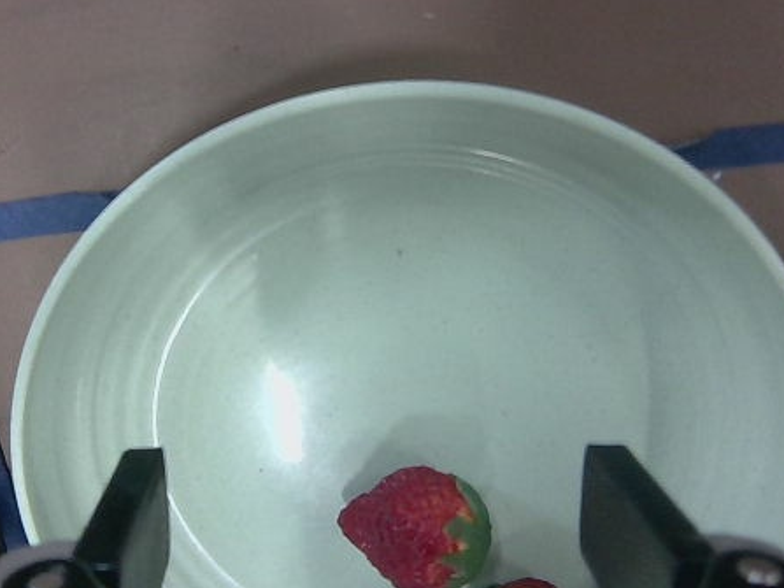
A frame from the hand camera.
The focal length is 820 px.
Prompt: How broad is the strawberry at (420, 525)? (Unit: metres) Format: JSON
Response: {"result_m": 0.032}

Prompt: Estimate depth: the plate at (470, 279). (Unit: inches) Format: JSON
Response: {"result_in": 8.0}

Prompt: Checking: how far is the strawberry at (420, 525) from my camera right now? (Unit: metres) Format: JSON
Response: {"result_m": 0.201}

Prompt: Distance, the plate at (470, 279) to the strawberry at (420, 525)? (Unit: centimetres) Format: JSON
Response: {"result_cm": 6.1}

